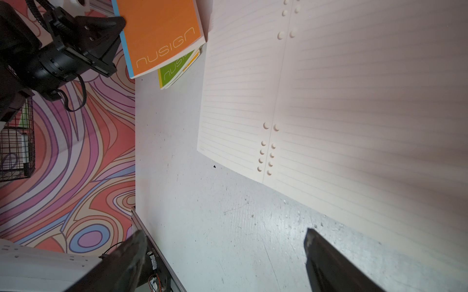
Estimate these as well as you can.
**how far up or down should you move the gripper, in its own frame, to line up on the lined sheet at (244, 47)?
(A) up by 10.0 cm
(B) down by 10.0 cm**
A

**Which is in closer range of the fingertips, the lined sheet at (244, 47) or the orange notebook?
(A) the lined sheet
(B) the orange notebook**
A

